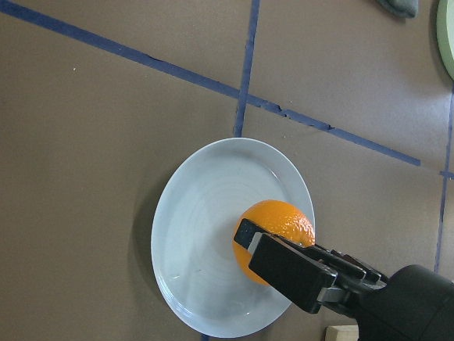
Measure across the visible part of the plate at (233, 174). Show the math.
Actual span: about 18.8 cm
Edges: (200, 332), (257, 141)
Apparent span = sqrt((257 - 200)^2 + (332 - 141)^2) = 199 px
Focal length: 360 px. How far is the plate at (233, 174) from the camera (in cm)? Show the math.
Depth = focal length * actual span / apparent span = 360 * 18.8 / 199 = 34.0 cm
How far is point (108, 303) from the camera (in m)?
0.30
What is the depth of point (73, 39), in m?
0.29
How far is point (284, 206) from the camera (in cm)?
33.5
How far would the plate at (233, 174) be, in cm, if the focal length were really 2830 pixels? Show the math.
Depth = focal length * actual span / apparent span = 2830 * 18.8 / 199 = 267.4 cm
